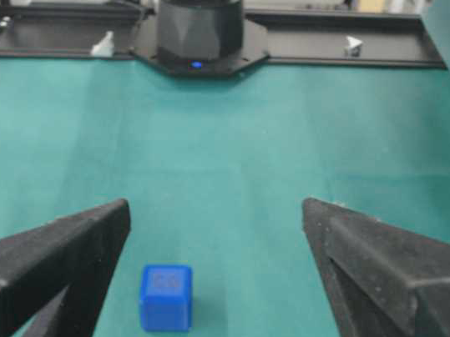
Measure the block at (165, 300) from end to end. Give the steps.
True size ≈ 5.2 cm
Edge pixels: (165, 264), (165, 331)
Size in the image = 331 - 264 = 67 px
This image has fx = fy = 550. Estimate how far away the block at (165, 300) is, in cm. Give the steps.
Distance = focal length * true size / size in the image = 550 * 5.2 / 67 = 42.7 cm
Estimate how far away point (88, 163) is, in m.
0.571
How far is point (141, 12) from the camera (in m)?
0.791
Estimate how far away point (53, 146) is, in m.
0.590
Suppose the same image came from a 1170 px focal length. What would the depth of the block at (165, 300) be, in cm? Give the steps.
Distance = focal length * true size / size in the image = 1170 * 5.2 / 67 = 90.8 cm
